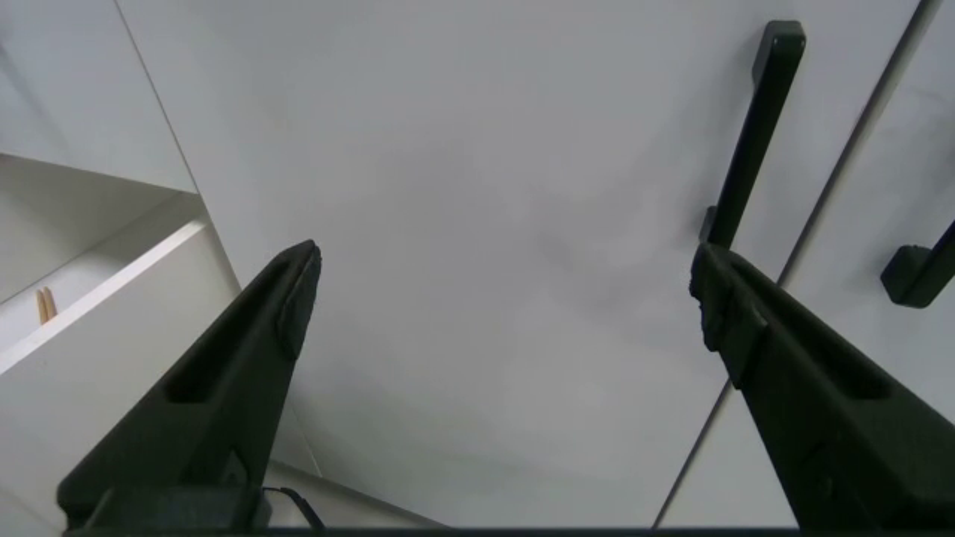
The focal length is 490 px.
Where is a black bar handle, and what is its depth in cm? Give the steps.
Pixel: (919, 269)
Edges: (915, 245), (937, 294)
Size in pixels = √((937 - 915)² + (294 - 245)²) = 54 px
Physical size ≈ 2.3 cm
Depth = focal length · physical size / size in pixels = 490 · 2.3 / 54 = 20.9 cm
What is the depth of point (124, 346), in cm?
36.3
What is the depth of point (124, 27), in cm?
28.3
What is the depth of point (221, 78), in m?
0.281
